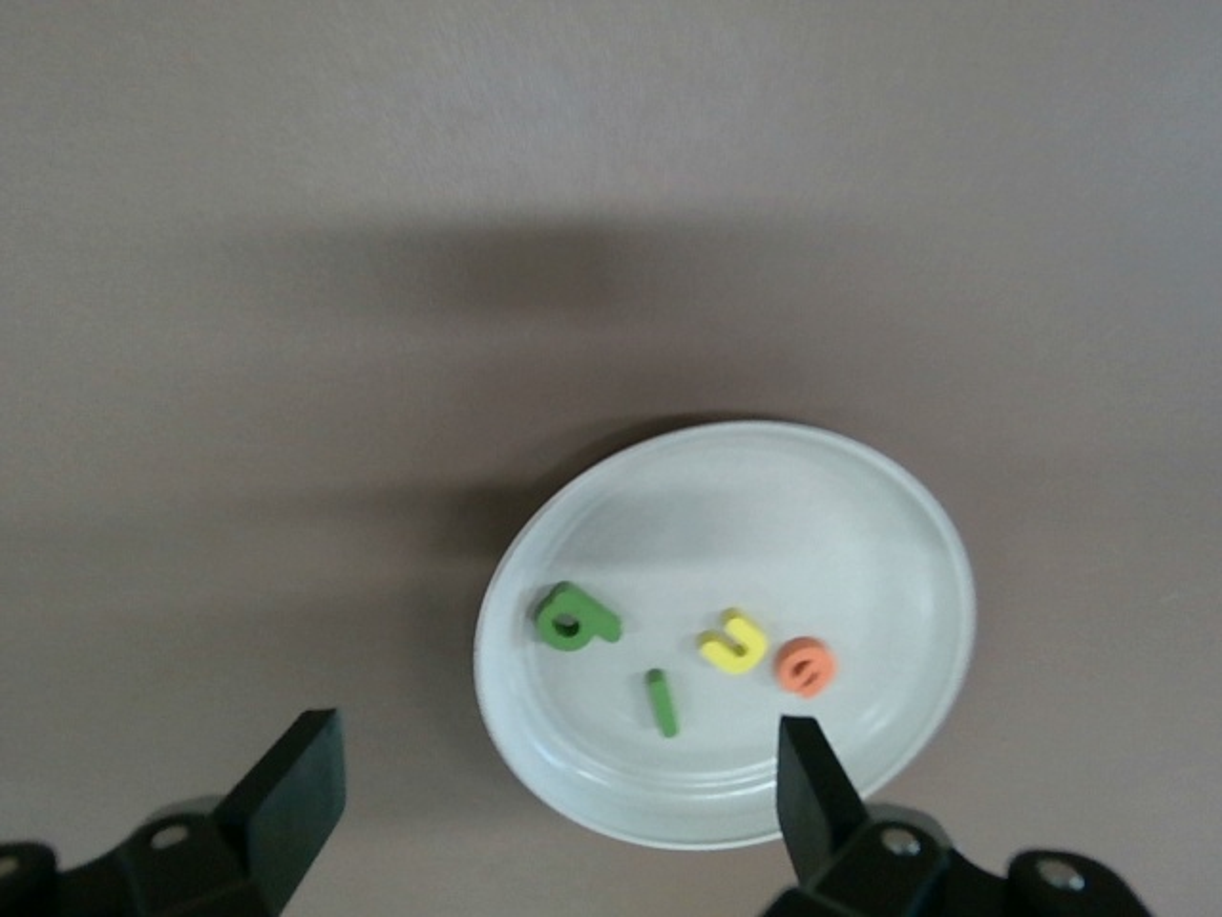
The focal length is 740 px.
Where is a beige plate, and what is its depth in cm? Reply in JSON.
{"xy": [900, 572], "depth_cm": 30.1}
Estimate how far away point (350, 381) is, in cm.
27.0
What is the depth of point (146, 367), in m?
0.264
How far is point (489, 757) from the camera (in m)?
0.332
